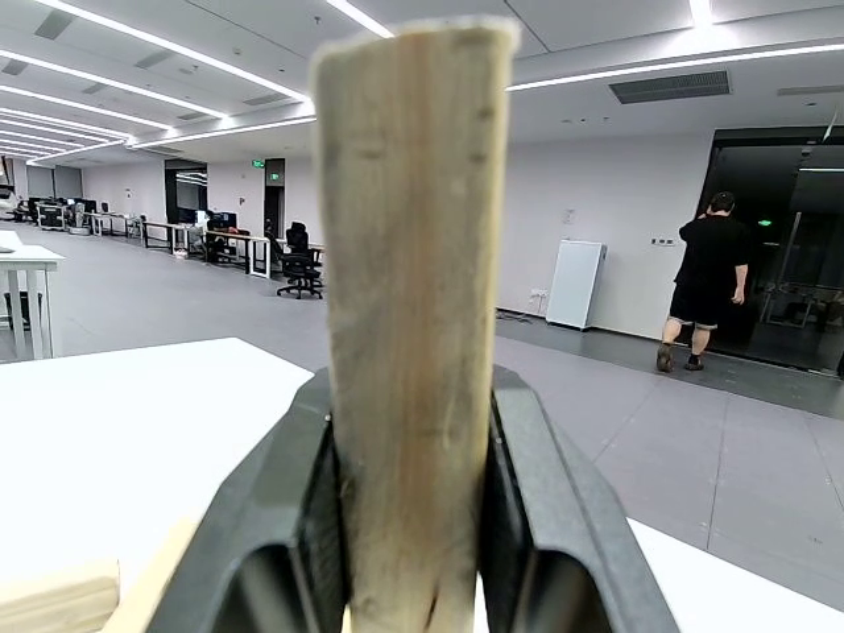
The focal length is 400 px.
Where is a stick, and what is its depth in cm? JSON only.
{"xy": [412, 106], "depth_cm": 4.9}
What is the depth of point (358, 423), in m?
0.06
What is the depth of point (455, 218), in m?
0.05
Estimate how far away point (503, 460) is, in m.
0.06
